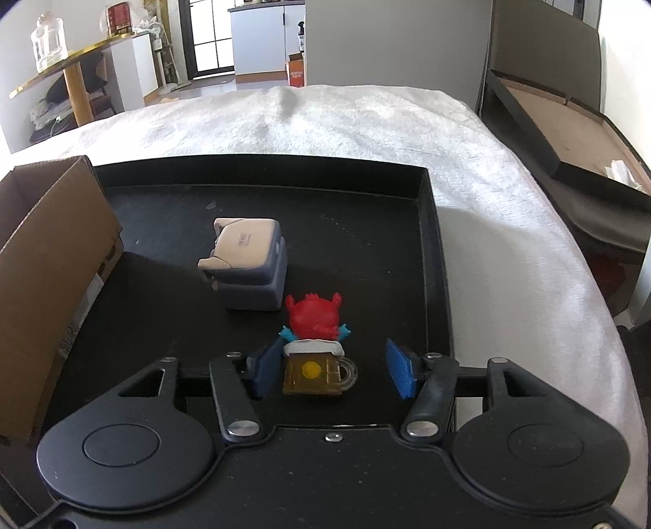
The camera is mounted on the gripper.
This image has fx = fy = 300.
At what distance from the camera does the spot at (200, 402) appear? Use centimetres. Approx. 12.5 cm.
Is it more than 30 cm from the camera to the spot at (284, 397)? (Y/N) N.
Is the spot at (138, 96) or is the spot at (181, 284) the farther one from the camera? The spot at (138, 96).
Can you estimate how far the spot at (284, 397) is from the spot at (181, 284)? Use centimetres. Approx. 10.7 cm.
